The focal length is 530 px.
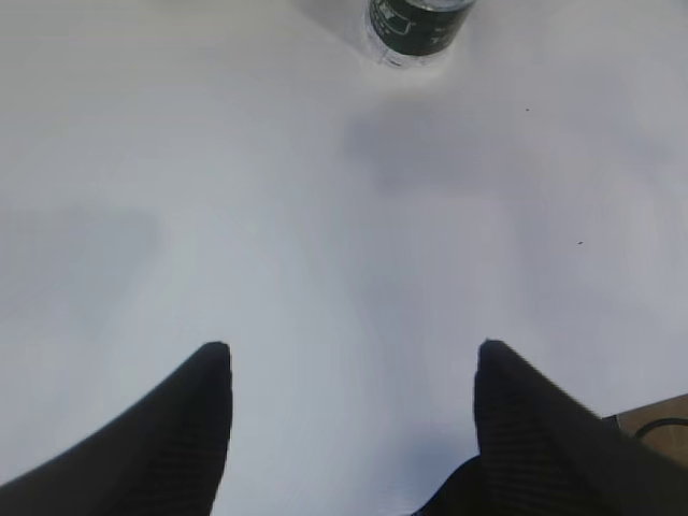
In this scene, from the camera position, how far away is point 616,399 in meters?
0.359

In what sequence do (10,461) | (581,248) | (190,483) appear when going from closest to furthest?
(190,483)
(10,461)
(581,248)

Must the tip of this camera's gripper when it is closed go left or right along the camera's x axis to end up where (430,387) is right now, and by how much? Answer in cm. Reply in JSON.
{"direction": "right", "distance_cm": 5.4}

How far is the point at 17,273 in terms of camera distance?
0.328m

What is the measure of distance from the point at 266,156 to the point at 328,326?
4.69 inches

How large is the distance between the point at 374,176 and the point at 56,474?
0.989 feet

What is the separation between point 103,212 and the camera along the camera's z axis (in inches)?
13.24

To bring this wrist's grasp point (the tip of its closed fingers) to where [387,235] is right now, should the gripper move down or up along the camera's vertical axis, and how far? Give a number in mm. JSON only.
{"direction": "up", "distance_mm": 35}

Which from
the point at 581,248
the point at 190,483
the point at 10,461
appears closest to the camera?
the point at 190,483

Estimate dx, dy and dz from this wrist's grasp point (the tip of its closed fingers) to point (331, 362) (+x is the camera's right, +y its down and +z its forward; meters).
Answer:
(-0.010, 0.047, 0.221)

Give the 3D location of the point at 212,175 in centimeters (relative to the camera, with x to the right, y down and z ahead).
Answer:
(-8.6, -4.2, 34.6)

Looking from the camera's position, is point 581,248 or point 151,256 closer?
point 151,256

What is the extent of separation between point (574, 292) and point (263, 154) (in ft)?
0.755

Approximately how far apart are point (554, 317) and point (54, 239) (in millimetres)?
328

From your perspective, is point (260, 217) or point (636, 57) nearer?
point (260, 217)

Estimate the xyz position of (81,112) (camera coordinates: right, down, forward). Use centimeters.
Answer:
(-16.8, -8.2, 34.1)

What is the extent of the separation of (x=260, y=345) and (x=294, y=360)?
2.3cm

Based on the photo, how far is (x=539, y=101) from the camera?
375mm

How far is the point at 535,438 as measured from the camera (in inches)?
3.41

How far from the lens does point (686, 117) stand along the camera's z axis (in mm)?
385

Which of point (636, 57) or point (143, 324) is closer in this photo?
point (143, 324)

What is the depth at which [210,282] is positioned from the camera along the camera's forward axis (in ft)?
1.111

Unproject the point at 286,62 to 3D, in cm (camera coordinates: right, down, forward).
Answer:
(-3.9, -12.0, 35.8)

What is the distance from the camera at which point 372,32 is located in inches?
13.59

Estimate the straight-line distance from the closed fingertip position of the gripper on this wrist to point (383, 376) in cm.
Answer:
23.2

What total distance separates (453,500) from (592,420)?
292mm

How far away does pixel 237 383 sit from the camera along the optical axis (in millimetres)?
334
